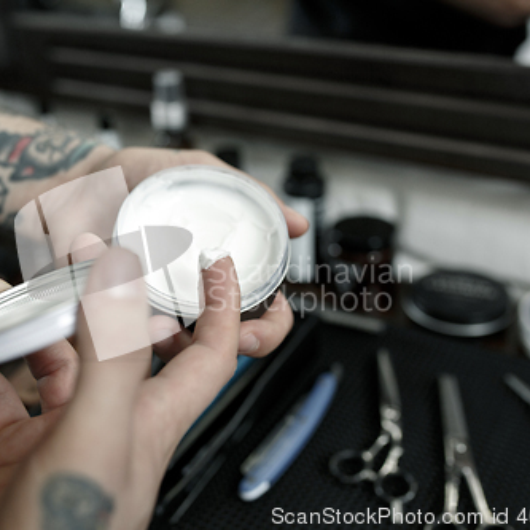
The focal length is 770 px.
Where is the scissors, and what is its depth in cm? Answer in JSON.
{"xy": [390, 436], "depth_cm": 65.7}
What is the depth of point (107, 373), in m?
0.38
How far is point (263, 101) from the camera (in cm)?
90.6
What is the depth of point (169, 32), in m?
0.93
